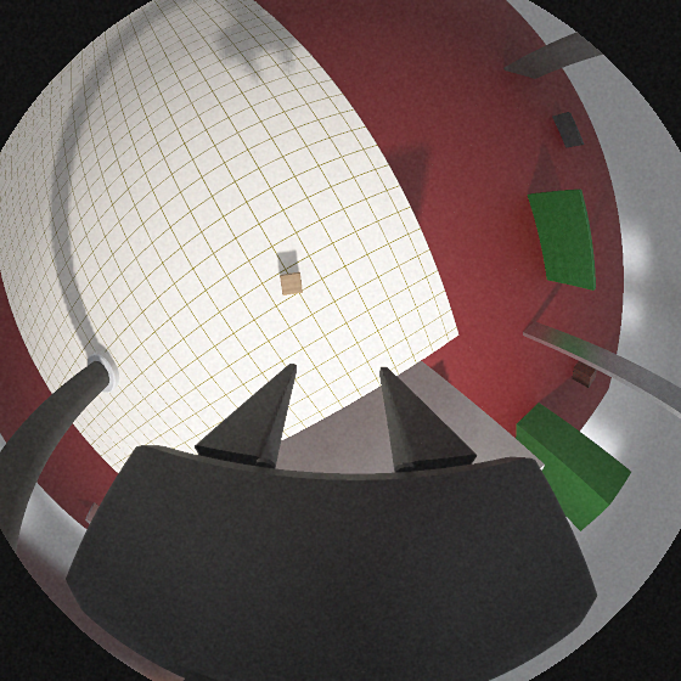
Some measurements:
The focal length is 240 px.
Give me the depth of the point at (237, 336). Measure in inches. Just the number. 15.2
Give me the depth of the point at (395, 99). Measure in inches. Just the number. 30.7
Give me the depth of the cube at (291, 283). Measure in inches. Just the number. 13.7
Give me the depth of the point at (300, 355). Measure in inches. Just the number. 16.5
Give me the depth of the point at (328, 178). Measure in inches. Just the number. 13.1
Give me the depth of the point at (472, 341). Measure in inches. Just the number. 51.9
